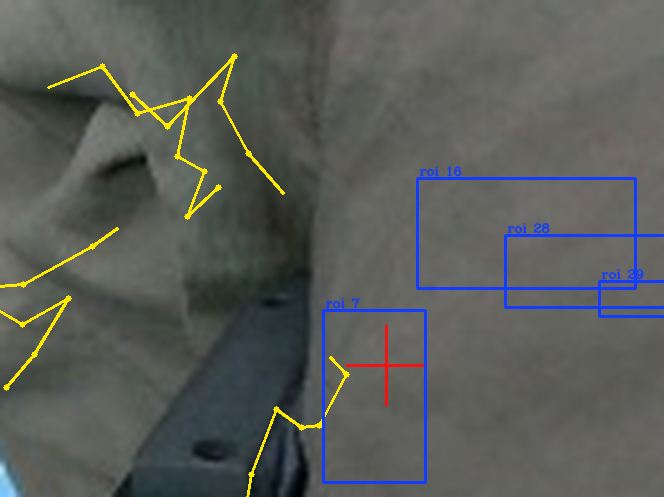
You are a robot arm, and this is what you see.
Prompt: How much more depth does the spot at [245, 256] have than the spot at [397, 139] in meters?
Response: 0.027

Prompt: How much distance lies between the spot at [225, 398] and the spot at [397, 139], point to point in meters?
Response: 0.025

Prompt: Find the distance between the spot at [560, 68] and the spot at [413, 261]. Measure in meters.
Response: 0.016

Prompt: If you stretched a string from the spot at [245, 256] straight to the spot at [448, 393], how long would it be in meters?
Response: 0.038

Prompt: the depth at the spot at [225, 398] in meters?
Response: 0.088

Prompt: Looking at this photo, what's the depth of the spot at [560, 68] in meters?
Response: 0.072

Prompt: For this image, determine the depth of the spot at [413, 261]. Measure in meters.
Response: 0.076

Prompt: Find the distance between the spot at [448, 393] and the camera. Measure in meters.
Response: 0.072

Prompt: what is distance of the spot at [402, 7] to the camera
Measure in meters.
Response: 0.080

